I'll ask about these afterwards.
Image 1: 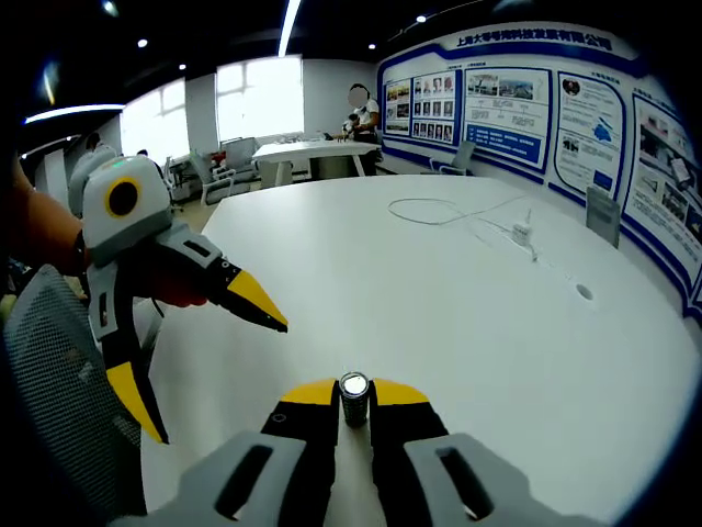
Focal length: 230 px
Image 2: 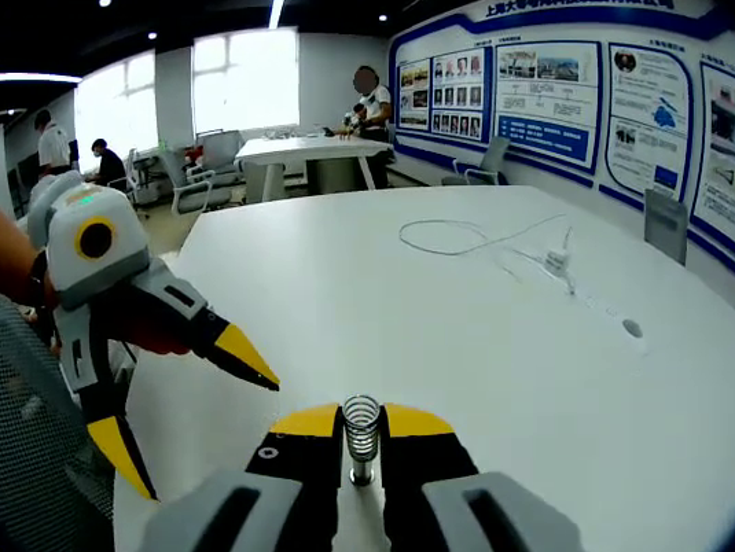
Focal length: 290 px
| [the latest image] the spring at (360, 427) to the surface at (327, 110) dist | 4.658 meters |
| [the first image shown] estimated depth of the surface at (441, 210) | 0.480 meters |
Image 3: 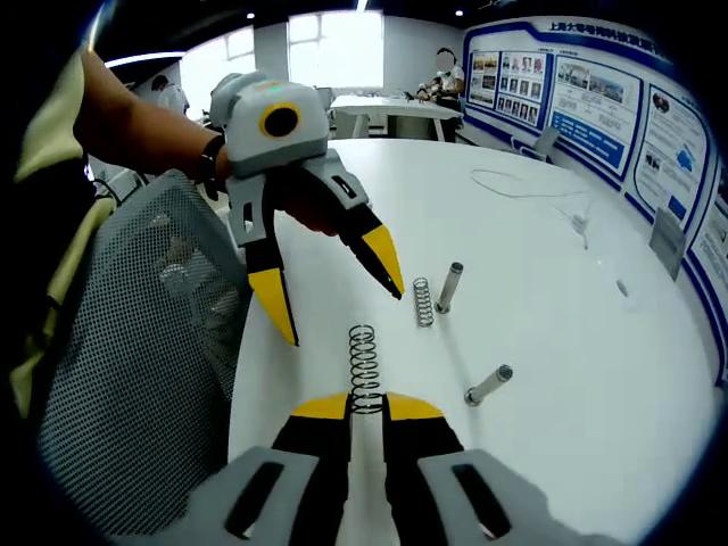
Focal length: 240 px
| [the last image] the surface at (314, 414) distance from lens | 0.079 meters |
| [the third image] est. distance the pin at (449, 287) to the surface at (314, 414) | 0.164 meters |
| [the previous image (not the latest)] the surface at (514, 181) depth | 2.369 meters |
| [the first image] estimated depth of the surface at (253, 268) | 0.296 meters |
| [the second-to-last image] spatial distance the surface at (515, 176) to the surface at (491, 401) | 2.669 meters |
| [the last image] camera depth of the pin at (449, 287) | 0.207 meters |
